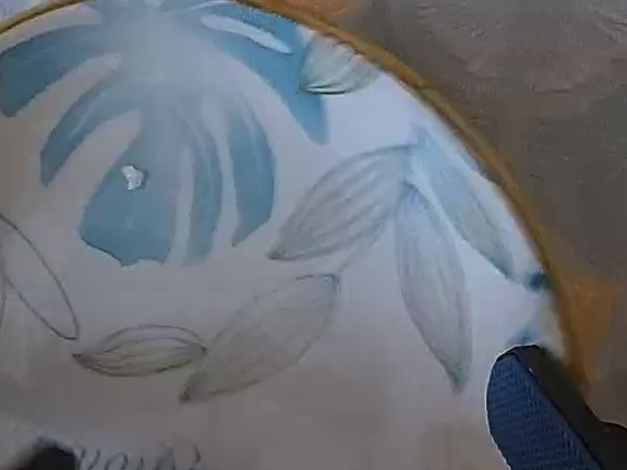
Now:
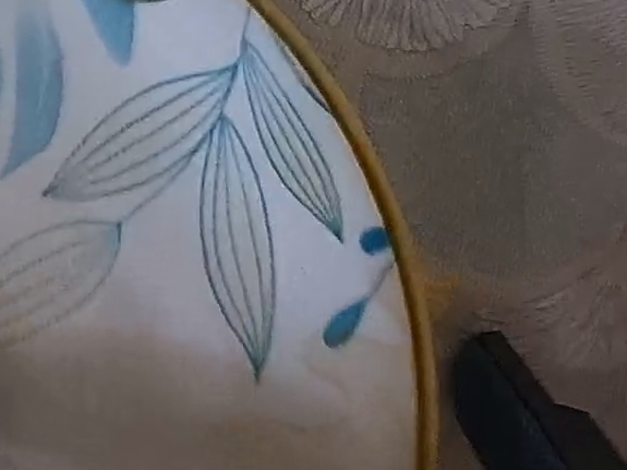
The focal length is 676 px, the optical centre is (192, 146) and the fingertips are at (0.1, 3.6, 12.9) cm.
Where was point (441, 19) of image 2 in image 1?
[584, 56]
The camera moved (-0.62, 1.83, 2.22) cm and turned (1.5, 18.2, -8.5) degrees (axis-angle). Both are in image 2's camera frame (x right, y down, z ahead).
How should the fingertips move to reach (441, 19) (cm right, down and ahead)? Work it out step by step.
In image 1: (584, 56)
Lens distortion: significant, but it mostly cancels in the depth
Corrected for the turn = (584, 56) rotated by (-1.5, -18.2, 8.5) degrees = (341, 121)
Shift in y = 121 - 19 = 102 px
Pixels from centre = 121 - 146 = -25 px
Depth = (focal length * move down - pixels from centre * move ahead) / shift = (676 * 1.83 - (-25) * 2.22) / 102 = (1237.08 - (-55.5)) / 102 = 1292.58 / 102 = 12.7 cm
Right of the camera: about 5.0 cm
Down from the camera: about -2.6 cm
Offset = (right, down, depth) - fingertips = (5.0, -2.6, 12.7) - (0.1, 3.6, 12.9) = (4.9, -6.2, -0.2) cm
If I closed now, would that point be between the fingertips? no
